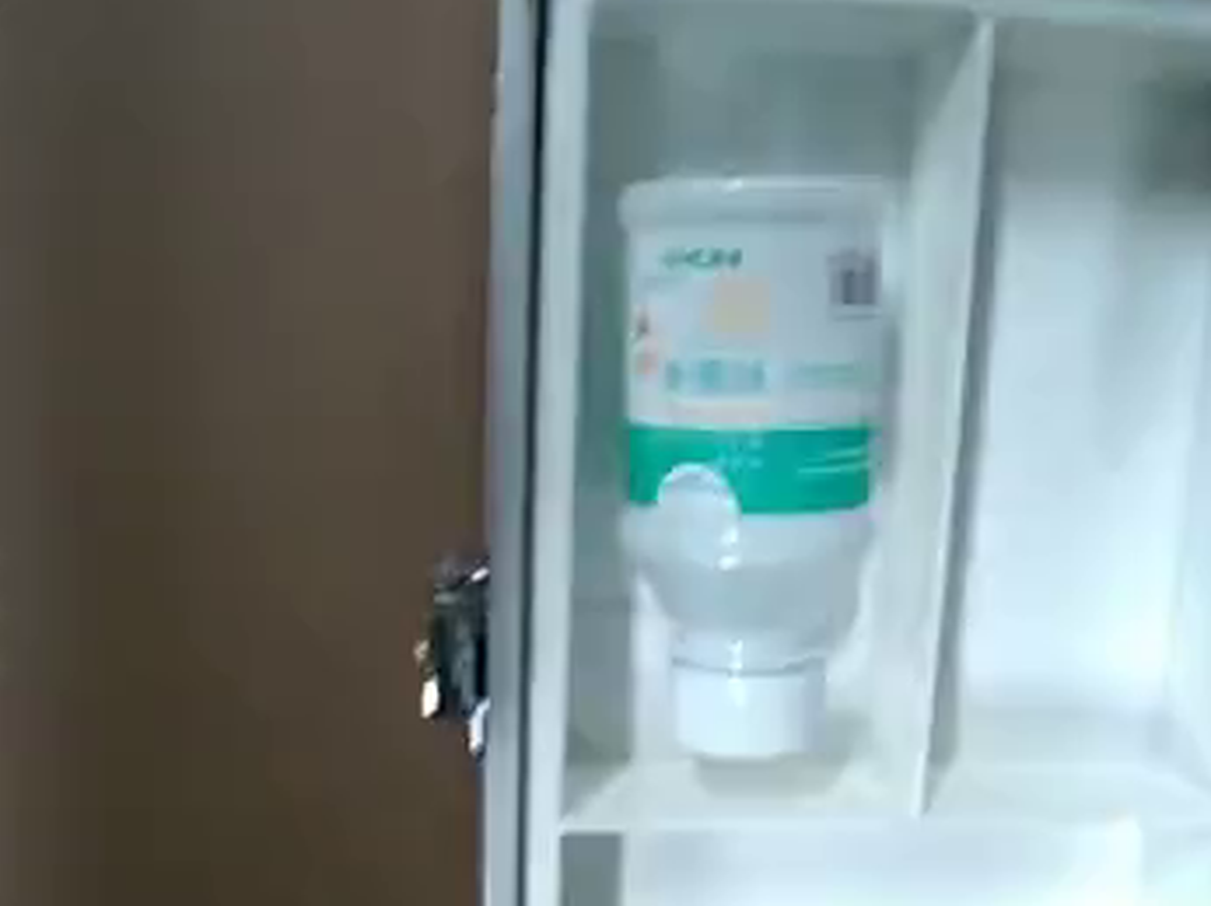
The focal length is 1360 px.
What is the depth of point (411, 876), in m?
0.357
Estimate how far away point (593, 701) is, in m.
0.265
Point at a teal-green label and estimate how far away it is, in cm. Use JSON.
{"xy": [785, 470], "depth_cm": 22.0}
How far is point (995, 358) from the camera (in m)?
0.266
